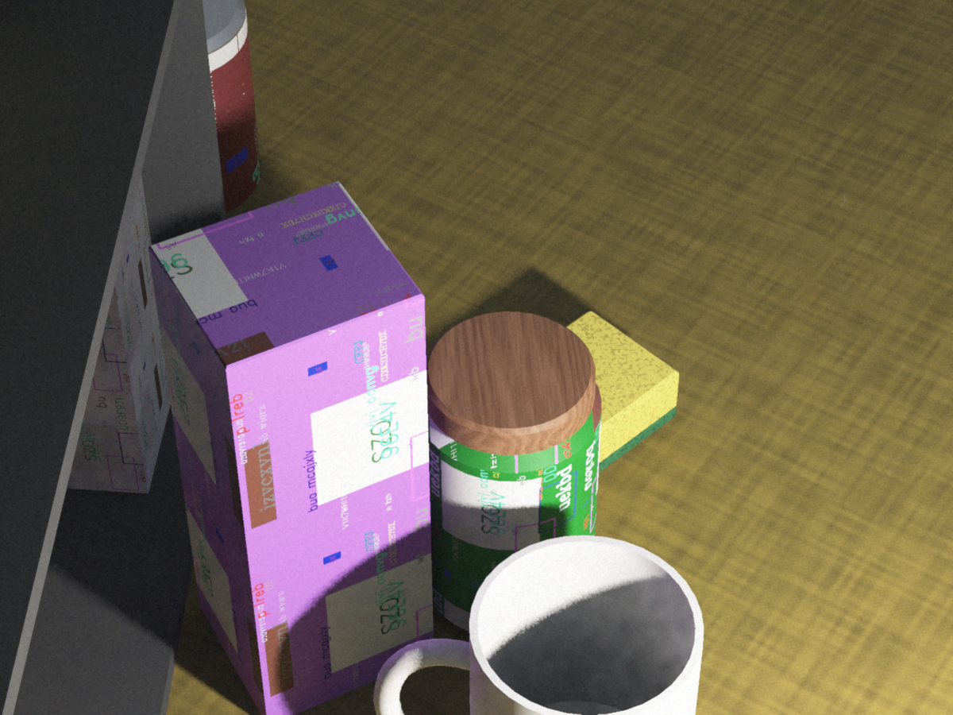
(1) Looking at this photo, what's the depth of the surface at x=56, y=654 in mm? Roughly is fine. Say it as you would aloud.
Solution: nine hundred forty millimetres
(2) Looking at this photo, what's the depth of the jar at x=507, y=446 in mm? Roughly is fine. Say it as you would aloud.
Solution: eight hundred seventy millimetres
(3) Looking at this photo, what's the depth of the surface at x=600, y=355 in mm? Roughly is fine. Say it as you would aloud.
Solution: one thousand thirty-four millimetres
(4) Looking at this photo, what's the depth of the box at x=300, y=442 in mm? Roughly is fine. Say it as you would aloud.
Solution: eight hundred twenty-two millimetres
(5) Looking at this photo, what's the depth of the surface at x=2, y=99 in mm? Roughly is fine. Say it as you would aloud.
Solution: eight hundred fifty millimetres
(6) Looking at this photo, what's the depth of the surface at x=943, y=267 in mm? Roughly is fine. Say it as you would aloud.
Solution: one thousand one hundred seventeen millimetres
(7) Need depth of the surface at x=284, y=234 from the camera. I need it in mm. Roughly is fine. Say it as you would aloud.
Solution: eight hundred twenty-four millimetres
